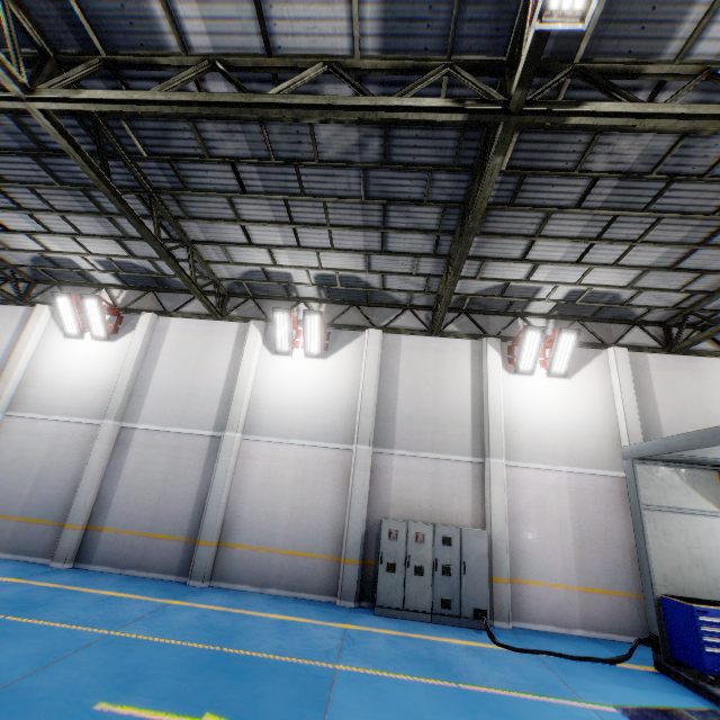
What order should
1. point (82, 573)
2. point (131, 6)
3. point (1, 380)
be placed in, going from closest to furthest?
point (131, 6) < point (82, 573) < point (1, 380)

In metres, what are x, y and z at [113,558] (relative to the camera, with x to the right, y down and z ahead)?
(-6.98, 5.61, 10.18)

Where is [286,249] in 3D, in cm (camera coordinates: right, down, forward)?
(-213, -320, 1039)

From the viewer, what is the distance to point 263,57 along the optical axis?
5836 mm

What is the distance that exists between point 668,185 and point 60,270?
59.0 feet

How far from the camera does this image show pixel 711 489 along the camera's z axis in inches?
330

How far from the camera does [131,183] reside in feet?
28.7

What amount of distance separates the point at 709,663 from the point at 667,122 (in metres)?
9.24

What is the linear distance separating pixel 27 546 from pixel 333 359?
409 inches

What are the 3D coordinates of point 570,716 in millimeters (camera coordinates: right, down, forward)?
(3101, 5235, 5293)

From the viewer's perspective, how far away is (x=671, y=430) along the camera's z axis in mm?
10781

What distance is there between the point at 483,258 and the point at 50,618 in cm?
1229

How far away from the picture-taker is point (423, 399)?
37.6ft

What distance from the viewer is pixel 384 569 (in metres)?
9.21

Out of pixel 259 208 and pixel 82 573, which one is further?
pixel 82 573

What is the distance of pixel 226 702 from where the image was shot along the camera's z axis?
185 inches

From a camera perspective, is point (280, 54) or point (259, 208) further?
point (259, 208)

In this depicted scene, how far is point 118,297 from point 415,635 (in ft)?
46.9

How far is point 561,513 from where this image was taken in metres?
10.1

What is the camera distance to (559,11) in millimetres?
3863

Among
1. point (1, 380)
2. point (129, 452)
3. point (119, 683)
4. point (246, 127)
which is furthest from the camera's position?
point (1, 380)

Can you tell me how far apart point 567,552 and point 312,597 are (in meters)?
6.99

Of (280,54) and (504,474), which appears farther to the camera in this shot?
(504,474)
